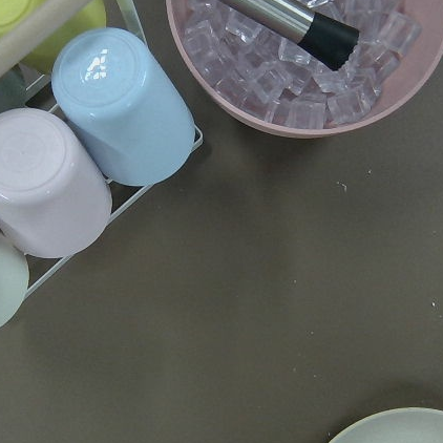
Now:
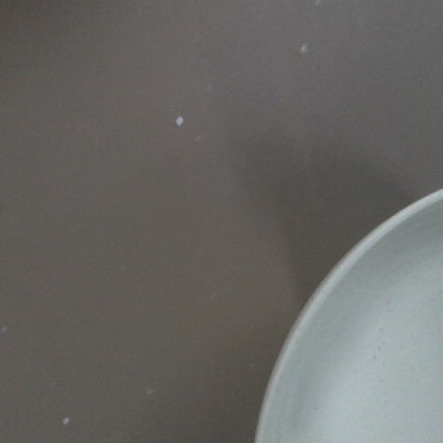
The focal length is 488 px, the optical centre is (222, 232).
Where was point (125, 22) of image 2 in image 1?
[434, 237]
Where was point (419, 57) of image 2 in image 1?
out of view
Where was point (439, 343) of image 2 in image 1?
out of view
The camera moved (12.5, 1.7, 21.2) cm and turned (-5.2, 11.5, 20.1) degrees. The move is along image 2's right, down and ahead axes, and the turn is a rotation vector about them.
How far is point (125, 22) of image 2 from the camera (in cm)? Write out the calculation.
In image 1: (434, 237)
Lens distortion: small
Corrected for the turn = (434, 237) rotated by (5.2, -11.5, -20.1) degrees = (311, 141)
Disparity in x = 311 - 125 = 186 px
Pixels from centre = 311 - 222 = 89 px
Depth = (focal length * move right - pixels from centre * move ahead) / disparity = (488 * 12.5 - 89 * 21.2) / 186 = (6100 - 1886.8) / 186 = 4213.2 / 186 = 22.7 cm
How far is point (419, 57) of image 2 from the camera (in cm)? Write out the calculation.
In image 1: out of view, so can't triangulate
Depth: about 26.0 cm
